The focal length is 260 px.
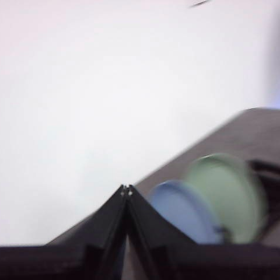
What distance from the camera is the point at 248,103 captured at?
1.20 metres

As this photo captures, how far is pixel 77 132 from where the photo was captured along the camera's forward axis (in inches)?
30.29

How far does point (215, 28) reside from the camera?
1.03 metres

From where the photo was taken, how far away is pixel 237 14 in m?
1.09

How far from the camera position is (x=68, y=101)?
2.428 ft

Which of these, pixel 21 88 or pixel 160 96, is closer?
pixel 21 88

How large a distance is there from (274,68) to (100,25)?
90.3 cm

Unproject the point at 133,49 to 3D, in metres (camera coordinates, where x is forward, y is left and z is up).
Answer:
(0.838, 0.020, 0.287)

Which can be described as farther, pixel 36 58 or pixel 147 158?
pixel 147 158

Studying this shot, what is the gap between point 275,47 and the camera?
1.26m

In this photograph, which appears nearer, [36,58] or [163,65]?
[36,58]

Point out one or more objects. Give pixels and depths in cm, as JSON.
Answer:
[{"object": "blue plate", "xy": [180, 213], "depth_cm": 54.6}]

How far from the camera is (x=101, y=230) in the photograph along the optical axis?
8.6 cm

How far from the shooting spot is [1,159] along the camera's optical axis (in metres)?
0.67

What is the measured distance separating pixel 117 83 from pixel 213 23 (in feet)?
1.56

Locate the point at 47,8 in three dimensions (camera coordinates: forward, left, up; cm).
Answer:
(67.8, 23.9, 33.9)

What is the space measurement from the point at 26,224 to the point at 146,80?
57.0 cm

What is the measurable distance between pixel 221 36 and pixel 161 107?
1.283 ft
